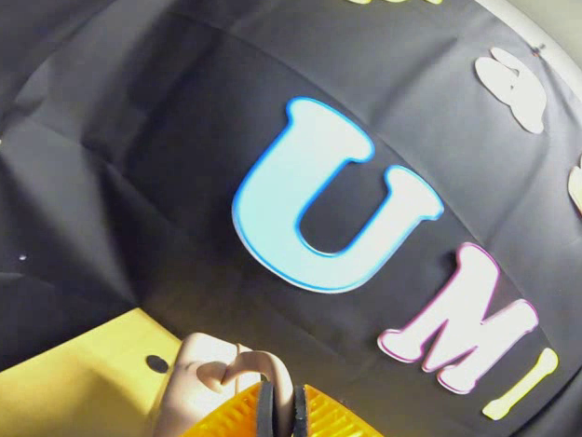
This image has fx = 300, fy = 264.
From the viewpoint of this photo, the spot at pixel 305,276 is 51.6 cm away.
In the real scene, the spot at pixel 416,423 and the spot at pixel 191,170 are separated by 86.1 cm, point to point.
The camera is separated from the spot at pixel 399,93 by 50.8 cm.
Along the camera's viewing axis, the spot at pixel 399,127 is 51.2 cm out.
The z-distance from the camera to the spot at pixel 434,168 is 51.9 cm.
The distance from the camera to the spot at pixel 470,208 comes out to 52.4 cm.
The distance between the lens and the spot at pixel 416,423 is 55.9 cm.
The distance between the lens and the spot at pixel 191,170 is 52.3 cm.
